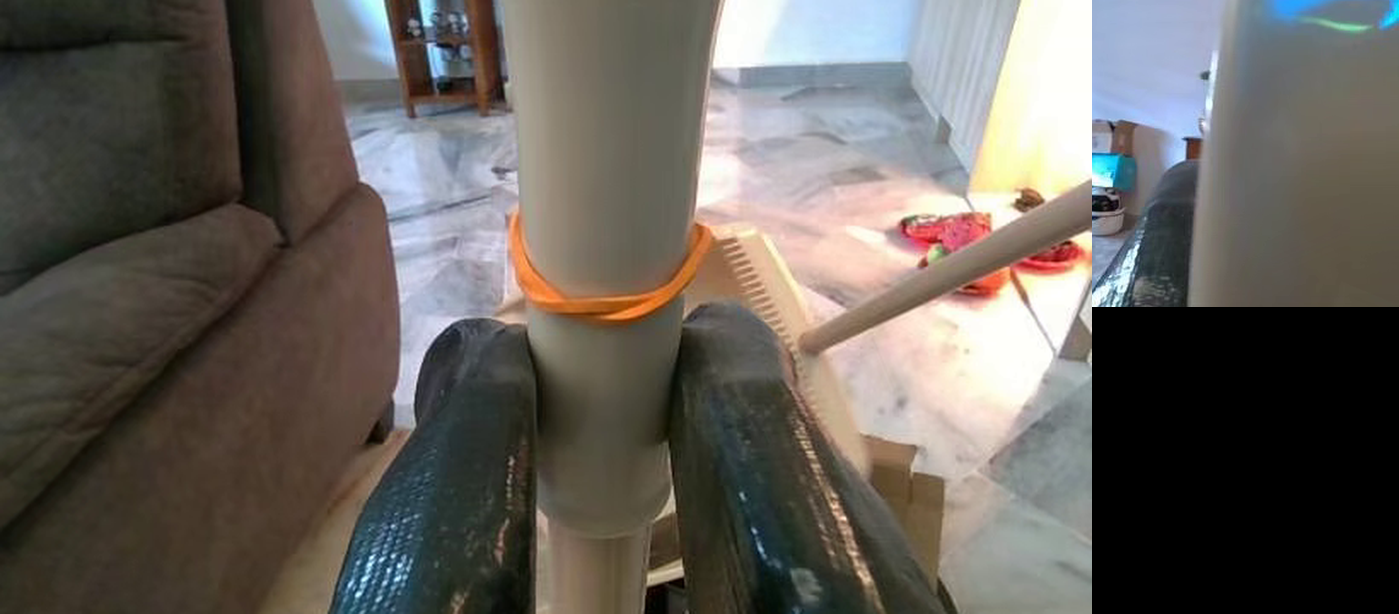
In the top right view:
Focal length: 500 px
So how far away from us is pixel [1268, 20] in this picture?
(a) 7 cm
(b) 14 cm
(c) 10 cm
a
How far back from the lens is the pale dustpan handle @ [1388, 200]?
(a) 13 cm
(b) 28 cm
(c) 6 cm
c
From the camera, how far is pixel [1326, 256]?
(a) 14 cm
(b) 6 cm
b
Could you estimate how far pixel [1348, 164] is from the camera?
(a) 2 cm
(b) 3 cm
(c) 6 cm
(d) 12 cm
c
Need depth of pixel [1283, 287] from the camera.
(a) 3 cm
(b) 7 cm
b
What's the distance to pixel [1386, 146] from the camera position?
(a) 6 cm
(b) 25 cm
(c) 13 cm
a
